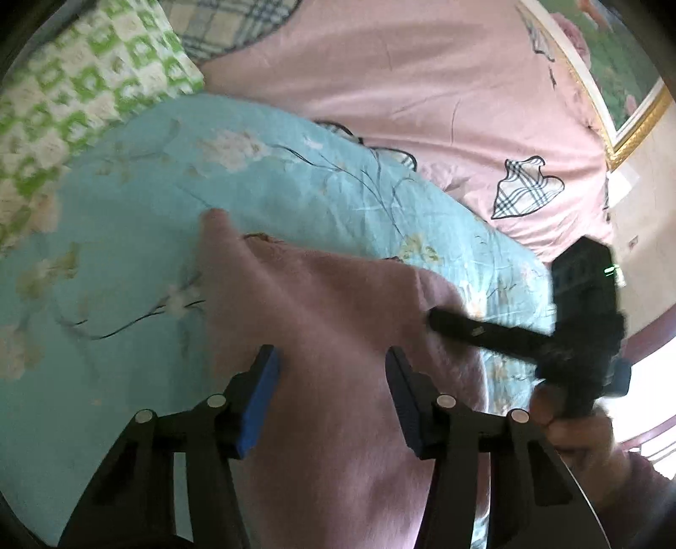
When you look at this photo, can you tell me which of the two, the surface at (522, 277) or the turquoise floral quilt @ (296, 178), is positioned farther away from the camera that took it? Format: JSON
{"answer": "surface at (522, 277)"}
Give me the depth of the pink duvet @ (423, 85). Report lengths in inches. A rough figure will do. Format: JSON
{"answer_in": 10}
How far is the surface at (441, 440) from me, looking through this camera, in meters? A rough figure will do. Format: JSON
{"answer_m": 0.06}
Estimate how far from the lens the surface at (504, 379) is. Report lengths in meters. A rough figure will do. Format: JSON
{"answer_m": 0.35}
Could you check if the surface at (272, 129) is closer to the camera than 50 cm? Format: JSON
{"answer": true}
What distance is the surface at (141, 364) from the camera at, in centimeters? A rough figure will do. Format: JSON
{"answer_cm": 15}
